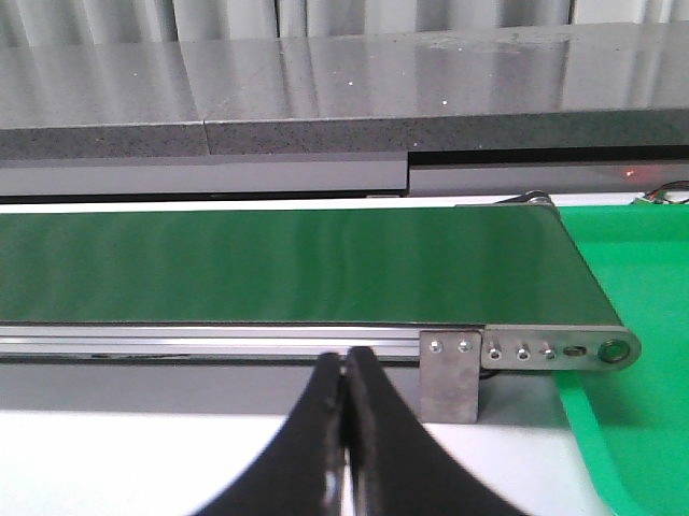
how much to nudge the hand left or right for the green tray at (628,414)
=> Right by 16.5 centimetres
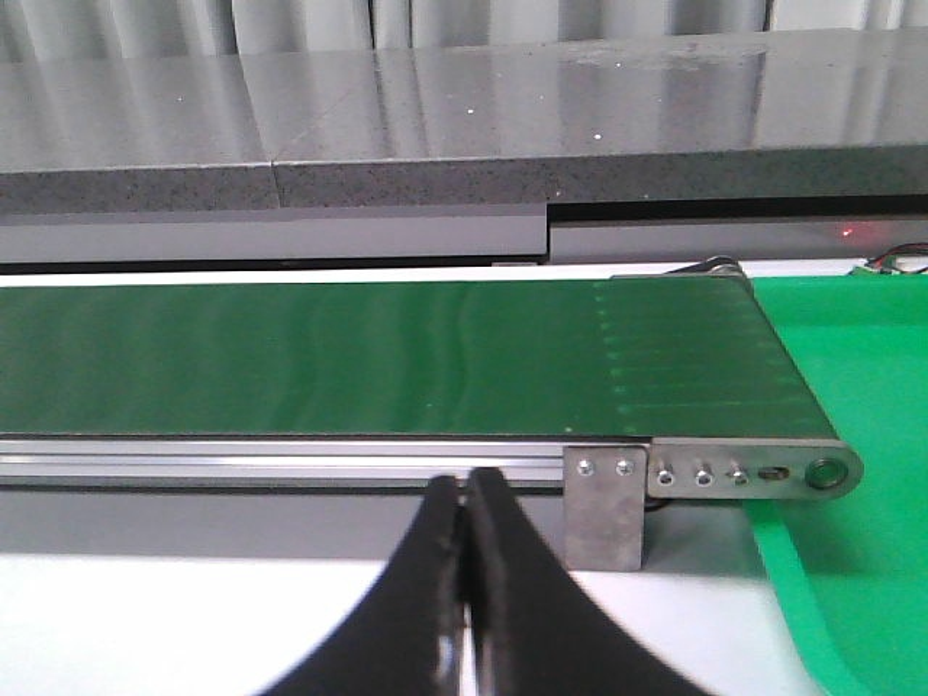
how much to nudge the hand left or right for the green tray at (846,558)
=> Right by 16.4 centimetres
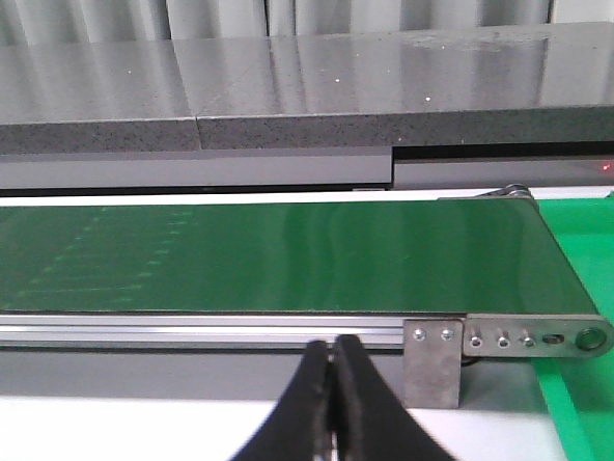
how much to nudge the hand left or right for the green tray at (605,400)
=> Right by 16.5 centimetres
